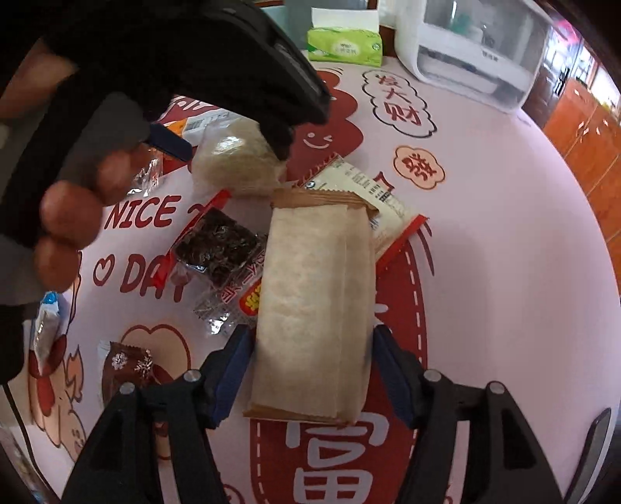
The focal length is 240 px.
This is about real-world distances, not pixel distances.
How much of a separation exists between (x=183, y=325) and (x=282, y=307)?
2.64 inches

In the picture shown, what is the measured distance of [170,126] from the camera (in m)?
0.190

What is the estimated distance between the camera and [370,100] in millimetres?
230

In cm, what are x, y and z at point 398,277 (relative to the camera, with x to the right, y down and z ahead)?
(5.2, 0.7, 13.7)

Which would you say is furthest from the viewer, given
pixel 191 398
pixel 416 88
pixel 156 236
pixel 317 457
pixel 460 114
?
pixel 416 88

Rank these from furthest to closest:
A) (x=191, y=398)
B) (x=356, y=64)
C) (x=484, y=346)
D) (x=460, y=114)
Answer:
(x=356, y=64), (x=460, y=114), (x=484, y=346), (x=191, y=398)

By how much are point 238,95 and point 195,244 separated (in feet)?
0.269

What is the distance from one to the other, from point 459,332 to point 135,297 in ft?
0.708

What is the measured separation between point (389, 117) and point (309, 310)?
0.228 metres

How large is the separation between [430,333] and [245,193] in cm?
14.5

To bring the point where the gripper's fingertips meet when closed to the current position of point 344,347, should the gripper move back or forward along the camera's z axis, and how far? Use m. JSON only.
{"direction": "back", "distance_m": 0.025}

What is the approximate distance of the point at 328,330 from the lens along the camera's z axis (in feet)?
0.352

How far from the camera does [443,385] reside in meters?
0.067

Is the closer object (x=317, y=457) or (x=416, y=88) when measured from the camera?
(x=317, y=457)

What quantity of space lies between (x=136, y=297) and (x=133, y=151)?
0.368 feet

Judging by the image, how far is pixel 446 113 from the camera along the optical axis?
22.9 centimetres

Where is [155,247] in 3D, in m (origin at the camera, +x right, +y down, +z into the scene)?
(-0.116, -0.014, 0.149)

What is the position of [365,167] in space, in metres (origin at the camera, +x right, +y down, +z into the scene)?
(0.043, -0.080, 0.176)

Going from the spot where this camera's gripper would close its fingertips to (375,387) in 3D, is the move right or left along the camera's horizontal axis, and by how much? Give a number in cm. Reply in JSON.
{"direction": "right", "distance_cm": 3.3}

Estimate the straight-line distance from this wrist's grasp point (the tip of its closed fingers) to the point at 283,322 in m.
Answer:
0.026

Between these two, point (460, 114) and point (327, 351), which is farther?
point (460, 114)

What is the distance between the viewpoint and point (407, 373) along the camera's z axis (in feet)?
0.254

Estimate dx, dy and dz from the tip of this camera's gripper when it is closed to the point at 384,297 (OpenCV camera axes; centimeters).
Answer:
(4.1, -1.9, 0.3)

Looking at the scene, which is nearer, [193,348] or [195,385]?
[195,385]

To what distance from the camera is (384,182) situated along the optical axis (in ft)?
0.555

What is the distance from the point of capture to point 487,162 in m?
0.188

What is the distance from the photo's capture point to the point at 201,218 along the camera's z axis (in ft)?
0.418
